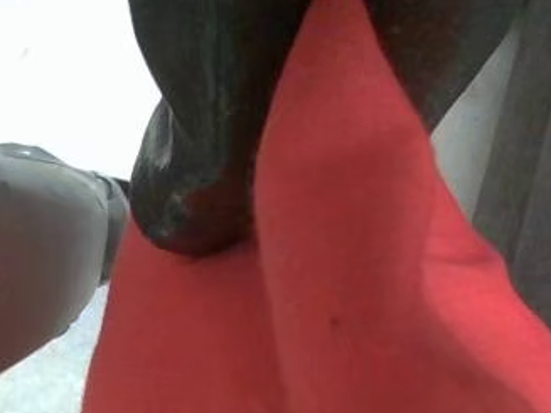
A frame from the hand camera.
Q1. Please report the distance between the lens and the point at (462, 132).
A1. About 71.5 centimeters

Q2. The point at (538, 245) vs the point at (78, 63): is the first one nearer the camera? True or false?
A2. True

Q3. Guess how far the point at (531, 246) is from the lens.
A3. About 43.9 centimeters

